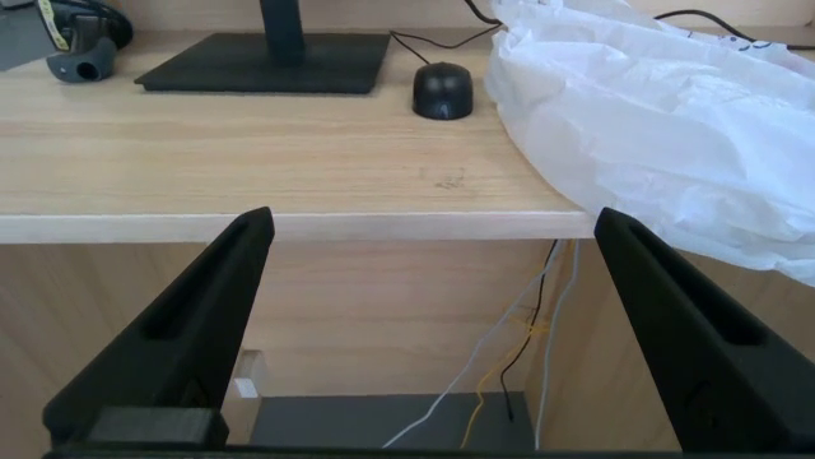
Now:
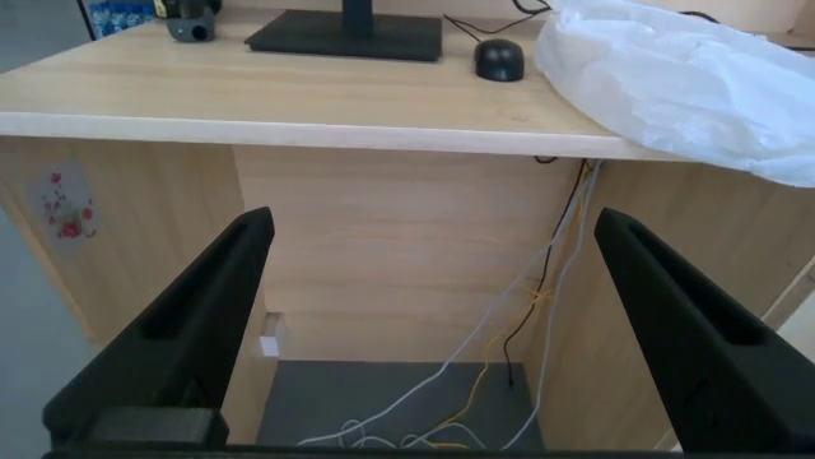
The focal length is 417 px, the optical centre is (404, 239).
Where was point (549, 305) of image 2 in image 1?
[547, 335]
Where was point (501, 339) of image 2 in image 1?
[497, 370]
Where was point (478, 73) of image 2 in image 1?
[415, 109]
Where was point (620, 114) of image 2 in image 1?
[583, 179]
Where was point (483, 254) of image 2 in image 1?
[471, 282]
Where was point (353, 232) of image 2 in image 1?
[326, 266]
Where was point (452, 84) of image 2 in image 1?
[383, 128]
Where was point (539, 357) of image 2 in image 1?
[539, 389]
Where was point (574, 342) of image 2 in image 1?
[575, 379]
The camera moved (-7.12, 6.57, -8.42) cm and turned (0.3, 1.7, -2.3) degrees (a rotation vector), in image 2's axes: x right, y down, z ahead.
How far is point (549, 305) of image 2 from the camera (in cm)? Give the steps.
In image 1: (547, 335)
Lens distortion: small
Corrected for the turn = (547, 335) rotated by (-0.3, -1.7, 2.3) degrees = (530, 342)
Disparity in y = 342 - 305 = 37 px
Pixels from centre = 342 - 239 = 103 px
Depth = (focal length * move down - pixels from centre * move ahead) / disparity = (417 * 6.57 - 103 * (-8.42)) / 37 = (2739.69 - (-867.26)) / 37 = 3606.95 / 37 = 97.5 cm
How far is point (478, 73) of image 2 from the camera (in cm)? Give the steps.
In image 1: (415, 109)
Lens distortion: small
Corrected for the turn = (415, 109) rotated by (-0.3, -1.7, 2.3) degrees = (408, 112)
Disparity in x = 408 - 478 = -70 px
Pixels from centre = 408 - 404 = 4 px
Depth = (focal length * move right - pixels from centre * move ahead) / disparity = (417 * (-7.12) - 4 * (-8.42)) / (-70) = (-2969.04 - (-33.68)) / (-70) = -2935.36 / (-70) = 41.9 cm
